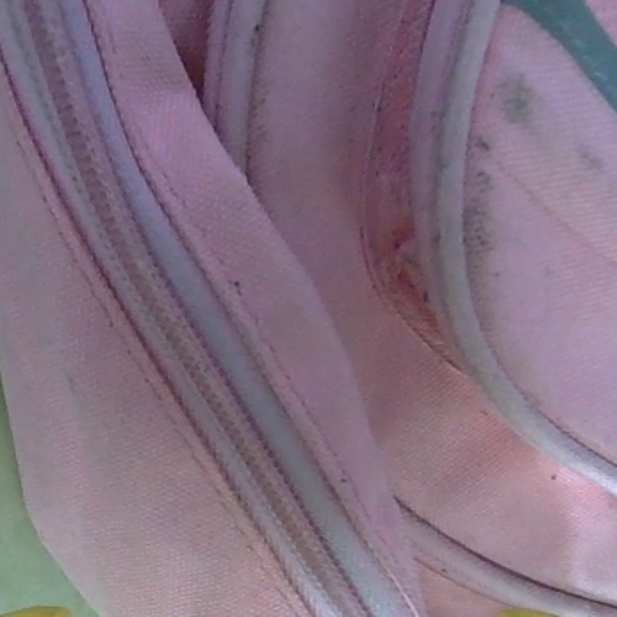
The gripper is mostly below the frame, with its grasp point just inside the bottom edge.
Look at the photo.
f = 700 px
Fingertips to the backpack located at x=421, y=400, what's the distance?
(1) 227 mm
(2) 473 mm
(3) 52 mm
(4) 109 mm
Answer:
3
